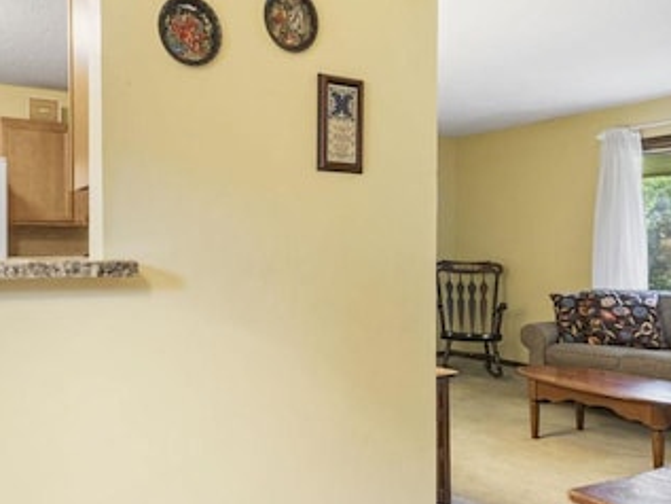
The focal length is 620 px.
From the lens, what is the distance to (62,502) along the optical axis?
4.86 ft

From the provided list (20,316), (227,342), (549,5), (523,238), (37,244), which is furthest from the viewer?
(523,238)

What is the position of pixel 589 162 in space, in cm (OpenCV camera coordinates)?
(213, -78, 576)

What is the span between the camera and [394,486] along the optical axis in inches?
84.1

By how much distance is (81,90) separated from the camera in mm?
1728

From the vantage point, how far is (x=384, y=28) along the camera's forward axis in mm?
2082

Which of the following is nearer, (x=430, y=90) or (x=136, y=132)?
(x=136, y=132)

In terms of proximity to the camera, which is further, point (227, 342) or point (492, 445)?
point (492, 445)

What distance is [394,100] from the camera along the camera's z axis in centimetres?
212

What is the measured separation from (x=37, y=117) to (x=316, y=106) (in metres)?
2.93

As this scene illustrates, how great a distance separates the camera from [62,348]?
4.84 ft

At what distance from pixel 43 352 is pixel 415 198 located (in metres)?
1.31

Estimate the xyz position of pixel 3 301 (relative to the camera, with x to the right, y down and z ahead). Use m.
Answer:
(-0.81, 0.12, 1.39)

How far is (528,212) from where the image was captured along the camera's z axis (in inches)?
247

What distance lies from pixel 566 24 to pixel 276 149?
2269 mm

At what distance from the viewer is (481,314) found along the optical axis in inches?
258

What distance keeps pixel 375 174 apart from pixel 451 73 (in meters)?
2.52

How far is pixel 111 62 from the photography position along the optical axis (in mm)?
1532

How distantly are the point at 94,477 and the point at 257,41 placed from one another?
130cm

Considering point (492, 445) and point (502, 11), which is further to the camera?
point (492, 445)

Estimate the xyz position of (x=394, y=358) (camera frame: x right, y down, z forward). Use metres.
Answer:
(0.18, 0.36, 2.13)

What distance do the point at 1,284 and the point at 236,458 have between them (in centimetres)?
83

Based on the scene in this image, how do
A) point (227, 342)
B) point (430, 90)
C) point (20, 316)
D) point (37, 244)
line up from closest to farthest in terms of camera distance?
point (20, 316) → point (227, 342) → point (430, 90) → point (37, 244)
